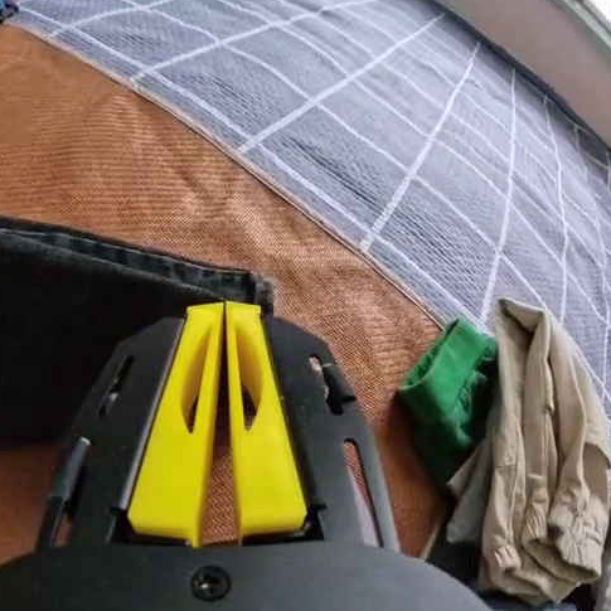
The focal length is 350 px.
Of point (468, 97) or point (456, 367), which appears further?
point (468, 97)

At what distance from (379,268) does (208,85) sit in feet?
1.212

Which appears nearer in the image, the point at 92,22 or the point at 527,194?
the point at 92,22

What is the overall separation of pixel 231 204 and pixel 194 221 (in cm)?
5.1

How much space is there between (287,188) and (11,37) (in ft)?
1.832

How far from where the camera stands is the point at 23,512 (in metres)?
0.201

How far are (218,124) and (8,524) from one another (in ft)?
1.710

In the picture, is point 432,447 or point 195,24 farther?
point 195,24

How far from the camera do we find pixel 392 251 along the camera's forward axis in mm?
467

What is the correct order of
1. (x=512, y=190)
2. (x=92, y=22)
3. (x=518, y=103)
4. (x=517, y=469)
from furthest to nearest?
(x=518, y=103)
(x=512, y=190)
(x=92, y=22)
(x=517, y=469)

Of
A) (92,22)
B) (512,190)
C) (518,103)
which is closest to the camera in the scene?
(92,22)

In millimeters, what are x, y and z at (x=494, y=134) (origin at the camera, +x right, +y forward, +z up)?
(495, 788, 426)

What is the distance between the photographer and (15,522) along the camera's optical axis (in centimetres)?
19.5

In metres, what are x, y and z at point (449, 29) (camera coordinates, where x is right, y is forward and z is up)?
(0.616, 1.109, 1.064)

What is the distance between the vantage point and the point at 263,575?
0.045 meters

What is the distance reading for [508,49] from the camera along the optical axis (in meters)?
1.165

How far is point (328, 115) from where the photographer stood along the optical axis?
1.773 ft

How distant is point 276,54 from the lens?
0.564 metres

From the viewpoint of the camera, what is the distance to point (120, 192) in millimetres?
343

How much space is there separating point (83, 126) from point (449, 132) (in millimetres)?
682

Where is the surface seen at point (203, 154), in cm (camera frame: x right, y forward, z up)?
(-12.2, 40.6, 19.1)

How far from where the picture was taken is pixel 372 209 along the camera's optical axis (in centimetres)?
48.5

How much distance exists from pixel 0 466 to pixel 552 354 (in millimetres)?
570
